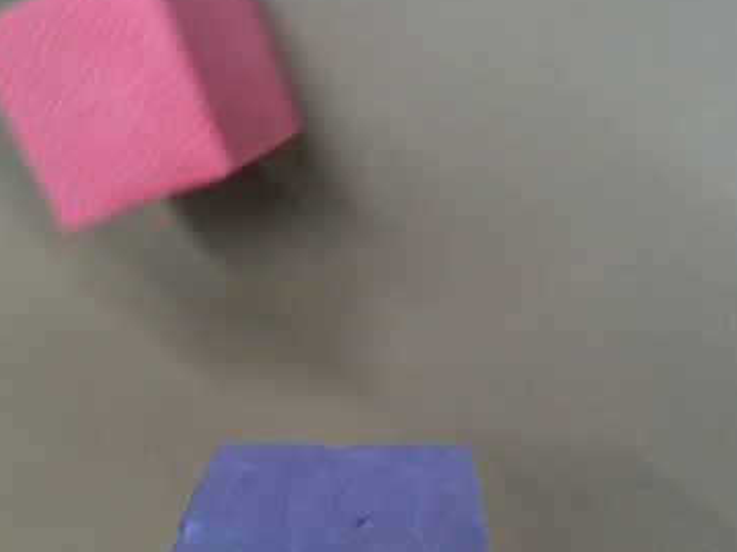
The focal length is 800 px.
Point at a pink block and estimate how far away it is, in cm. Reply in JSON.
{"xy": [134, 81], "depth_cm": 21.2}
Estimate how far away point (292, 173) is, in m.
0.275
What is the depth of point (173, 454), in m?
0.343
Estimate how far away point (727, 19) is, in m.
0.225
